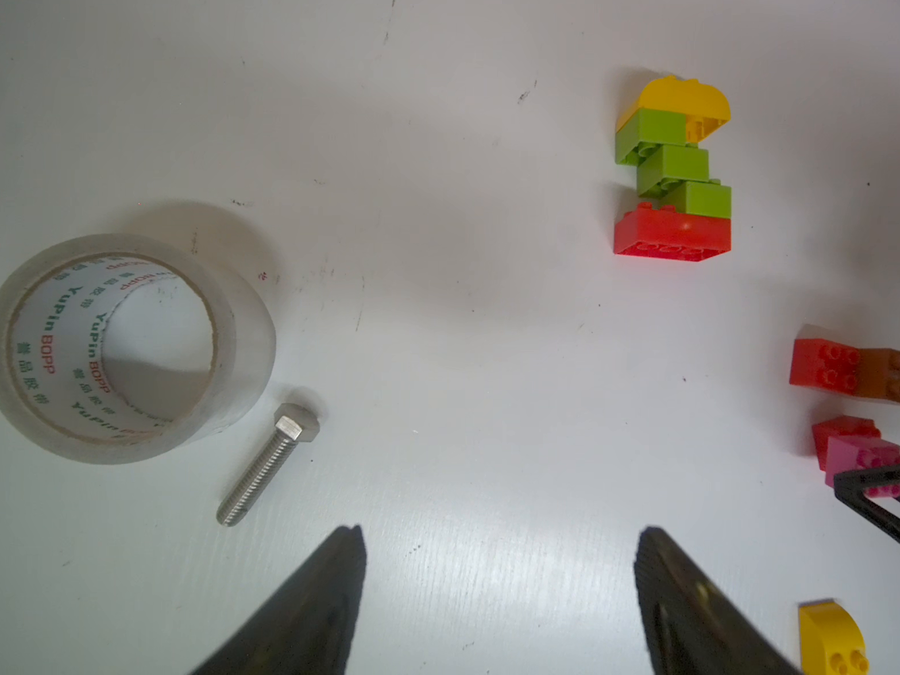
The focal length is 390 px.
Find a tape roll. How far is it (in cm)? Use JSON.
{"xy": [55, 303], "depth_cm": 17.5}
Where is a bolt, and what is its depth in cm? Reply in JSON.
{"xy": [297, 422], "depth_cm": 20.2}
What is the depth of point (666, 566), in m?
0.079
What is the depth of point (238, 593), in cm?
21.1
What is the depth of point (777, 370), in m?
0.278
